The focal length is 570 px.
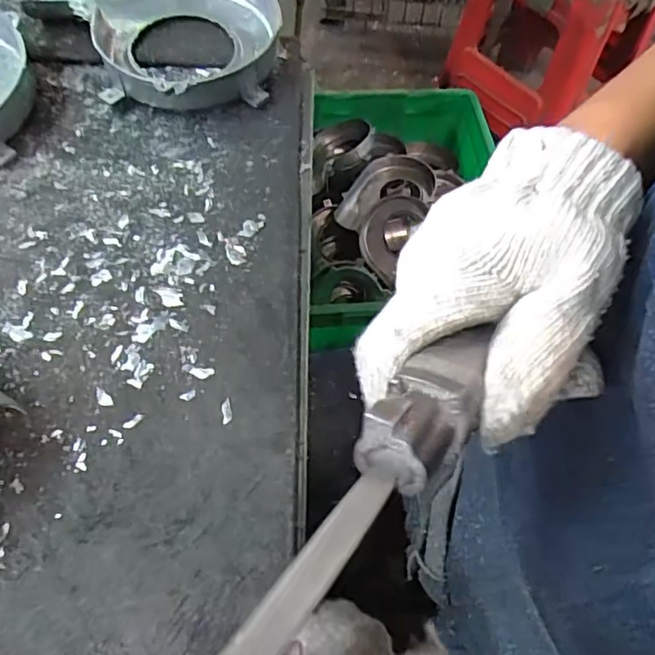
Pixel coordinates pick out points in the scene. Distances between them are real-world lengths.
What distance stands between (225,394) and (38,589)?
126 mm

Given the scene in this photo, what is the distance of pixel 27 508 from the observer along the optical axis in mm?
292

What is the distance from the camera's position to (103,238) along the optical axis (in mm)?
376

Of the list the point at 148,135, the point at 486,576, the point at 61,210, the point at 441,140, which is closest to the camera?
the point at 486,576

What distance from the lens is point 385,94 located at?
3.610ft

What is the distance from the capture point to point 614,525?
8.67 inches

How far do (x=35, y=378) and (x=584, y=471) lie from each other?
0.945ft

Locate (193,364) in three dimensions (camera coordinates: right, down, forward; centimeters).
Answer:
(-7.7, 2.1, 33.5)

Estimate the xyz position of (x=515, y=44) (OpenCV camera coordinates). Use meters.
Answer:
(0.452, -0.680, 1.353)

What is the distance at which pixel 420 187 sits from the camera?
109.6 centimetres

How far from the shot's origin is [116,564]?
28.0 cm

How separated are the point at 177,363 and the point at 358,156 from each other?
82.0 centimetres

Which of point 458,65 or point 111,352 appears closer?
point 111,352

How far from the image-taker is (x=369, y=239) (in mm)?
1026

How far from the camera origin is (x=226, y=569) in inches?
10.99

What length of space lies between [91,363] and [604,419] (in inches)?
10.64

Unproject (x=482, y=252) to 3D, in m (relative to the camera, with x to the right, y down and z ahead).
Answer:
(0.054, -0.026, 0.198)

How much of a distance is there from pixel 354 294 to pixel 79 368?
2.534 feet

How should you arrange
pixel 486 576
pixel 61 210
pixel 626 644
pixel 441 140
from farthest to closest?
1. pixel 441 140
2. pixel 61 210
3. pixel 486 576
4. pixel 626 644

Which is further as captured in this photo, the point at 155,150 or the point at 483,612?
the point at 155,150

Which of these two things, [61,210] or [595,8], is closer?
[61,210]

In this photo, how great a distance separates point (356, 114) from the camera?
3.670 feet

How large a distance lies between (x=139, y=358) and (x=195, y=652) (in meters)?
0.16
